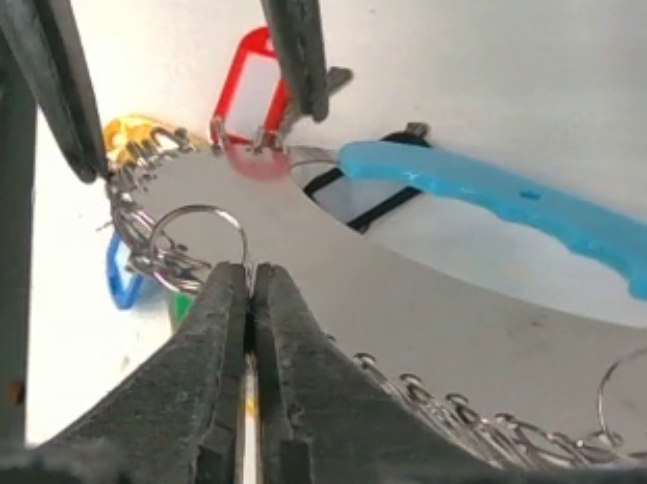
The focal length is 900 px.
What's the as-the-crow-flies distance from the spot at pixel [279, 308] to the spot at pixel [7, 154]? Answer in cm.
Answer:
Approximately 24.1 cm.
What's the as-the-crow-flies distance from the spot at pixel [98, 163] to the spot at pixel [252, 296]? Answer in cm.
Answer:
Approximately 3.5 cm.
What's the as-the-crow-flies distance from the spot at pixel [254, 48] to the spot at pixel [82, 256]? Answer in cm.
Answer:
Approximately 9.4 cm.
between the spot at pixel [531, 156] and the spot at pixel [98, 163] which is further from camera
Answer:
The spot at pixel [531, 156].
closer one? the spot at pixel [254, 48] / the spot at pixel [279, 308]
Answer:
The spot at pixel [279, 308].
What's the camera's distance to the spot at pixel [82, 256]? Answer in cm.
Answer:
Approximately 30.6 cm.
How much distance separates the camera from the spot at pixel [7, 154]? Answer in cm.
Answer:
Approximately 32.7 cm.
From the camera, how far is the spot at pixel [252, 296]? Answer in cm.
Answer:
Approximately 12.8 cm.
